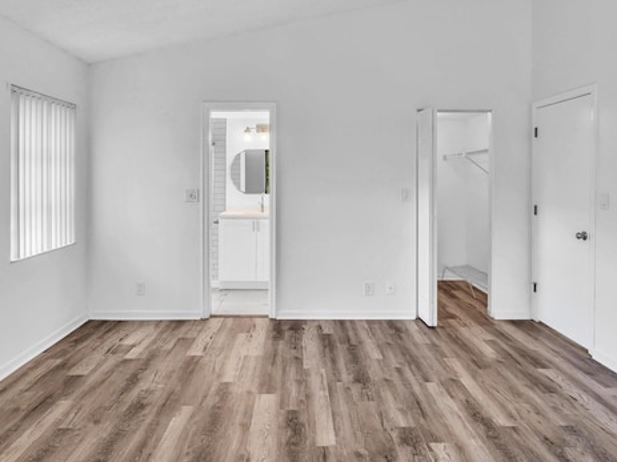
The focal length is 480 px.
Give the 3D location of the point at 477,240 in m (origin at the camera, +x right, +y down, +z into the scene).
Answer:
(2.18, 0.11, 6.31)

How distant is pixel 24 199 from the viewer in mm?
3474

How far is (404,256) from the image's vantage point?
4604 mm

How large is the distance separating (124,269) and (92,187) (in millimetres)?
832

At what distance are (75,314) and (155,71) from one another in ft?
7.65

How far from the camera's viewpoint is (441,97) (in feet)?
14.8

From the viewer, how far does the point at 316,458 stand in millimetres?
2328

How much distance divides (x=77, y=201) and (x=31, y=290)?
101 cm

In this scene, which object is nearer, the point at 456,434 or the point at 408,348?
the point at 456,434

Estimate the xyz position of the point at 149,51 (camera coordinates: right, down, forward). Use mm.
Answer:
(-1468, -1666, 4342)

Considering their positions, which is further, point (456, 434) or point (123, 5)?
point (123, 5)

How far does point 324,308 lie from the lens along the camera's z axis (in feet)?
15.2

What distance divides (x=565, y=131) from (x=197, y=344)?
348 centimetres

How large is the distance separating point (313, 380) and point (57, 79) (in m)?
3.09

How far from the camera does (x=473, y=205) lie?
250 inches

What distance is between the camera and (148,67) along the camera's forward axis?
438cm

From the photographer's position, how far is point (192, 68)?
4.41 m

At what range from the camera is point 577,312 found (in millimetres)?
3949

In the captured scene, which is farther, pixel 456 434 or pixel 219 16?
pixel 219 16

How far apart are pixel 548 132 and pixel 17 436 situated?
4424 mm

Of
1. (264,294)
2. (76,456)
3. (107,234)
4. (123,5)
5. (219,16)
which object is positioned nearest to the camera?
(76,456)

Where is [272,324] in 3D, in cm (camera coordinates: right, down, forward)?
(-33, 84, 447)

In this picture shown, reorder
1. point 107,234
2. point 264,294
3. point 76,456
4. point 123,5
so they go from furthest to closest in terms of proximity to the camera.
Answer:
point 264,294, point 107,234, point 123,5, point 76,456
